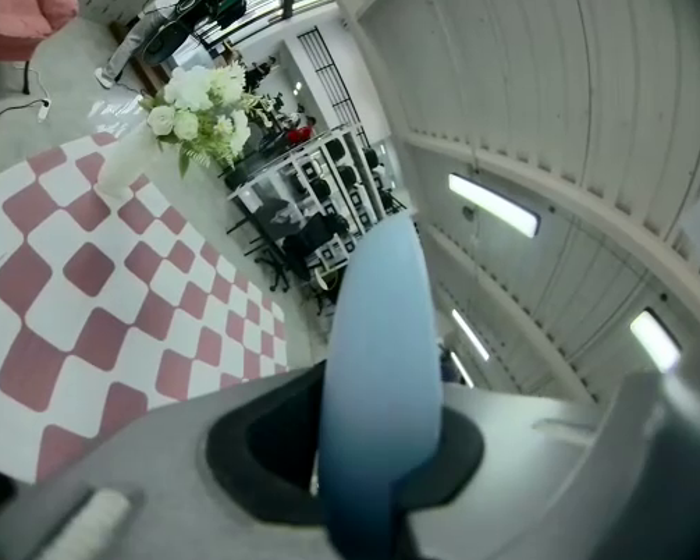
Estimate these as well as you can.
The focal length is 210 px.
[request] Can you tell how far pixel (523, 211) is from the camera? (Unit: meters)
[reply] 1.44 m
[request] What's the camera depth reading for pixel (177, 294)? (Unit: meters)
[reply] 0.36 m
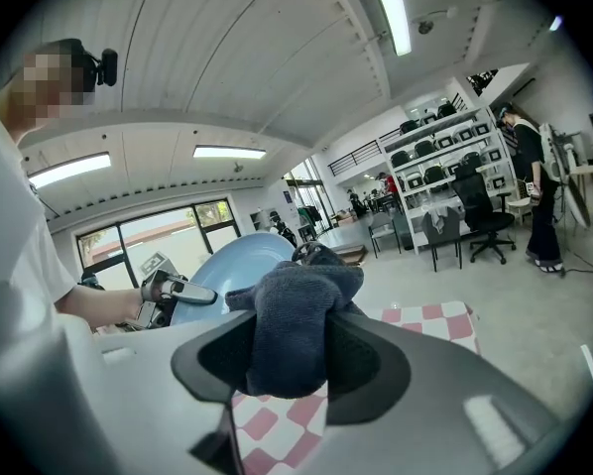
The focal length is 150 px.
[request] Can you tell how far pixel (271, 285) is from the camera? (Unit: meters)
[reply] 0.09 m
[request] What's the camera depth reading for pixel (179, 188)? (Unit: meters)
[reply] 2.63 m
